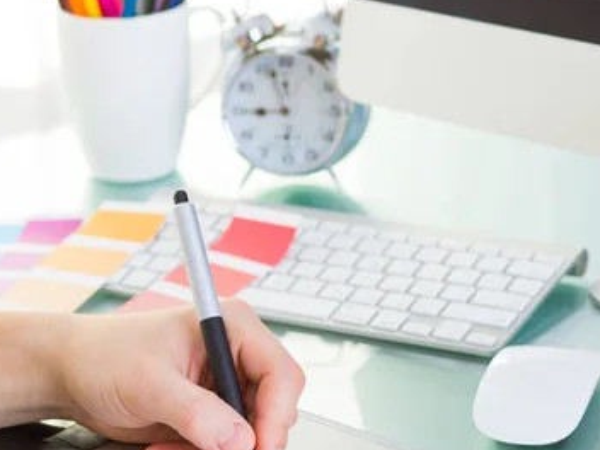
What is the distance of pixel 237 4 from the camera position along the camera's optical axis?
1.75 meters

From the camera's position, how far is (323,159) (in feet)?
3.68

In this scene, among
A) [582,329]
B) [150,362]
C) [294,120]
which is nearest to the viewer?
[150,362]

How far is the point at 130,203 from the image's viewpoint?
107 centimetres

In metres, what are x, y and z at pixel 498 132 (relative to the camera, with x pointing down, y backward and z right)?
(-0.06, -0.93, 0.13)

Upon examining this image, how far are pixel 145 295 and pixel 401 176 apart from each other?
0.97 ft

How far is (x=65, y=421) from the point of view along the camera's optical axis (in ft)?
2.54

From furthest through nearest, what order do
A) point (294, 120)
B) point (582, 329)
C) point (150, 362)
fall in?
1. point (294, 120)
2. point (582, 329)
3. point (150, 362)

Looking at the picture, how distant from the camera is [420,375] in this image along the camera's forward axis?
84cm

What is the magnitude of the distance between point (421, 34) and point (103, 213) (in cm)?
28

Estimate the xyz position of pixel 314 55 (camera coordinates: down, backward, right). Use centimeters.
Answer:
(-13, -111, 1)

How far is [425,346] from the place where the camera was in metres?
0.86

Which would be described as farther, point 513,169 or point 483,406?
point 513,169

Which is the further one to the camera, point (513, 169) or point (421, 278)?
point (513, 169)

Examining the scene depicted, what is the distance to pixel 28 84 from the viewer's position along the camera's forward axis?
212 cm

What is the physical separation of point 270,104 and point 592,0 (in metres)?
0.32

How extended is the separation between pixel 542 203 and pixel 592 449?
35 centimetres

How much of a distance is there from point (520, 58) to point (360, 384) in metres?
0.24

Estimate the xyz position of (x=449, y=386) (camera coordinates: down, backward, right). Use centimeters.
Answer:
(9, -82, 9)

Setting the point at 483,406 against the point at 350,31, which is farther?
the point at 350,31

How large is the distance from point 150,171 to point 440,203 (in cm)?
24

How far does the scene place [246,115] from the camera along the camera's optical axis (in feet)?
3.68

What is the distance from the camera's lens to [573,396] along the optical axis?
2.55 feet
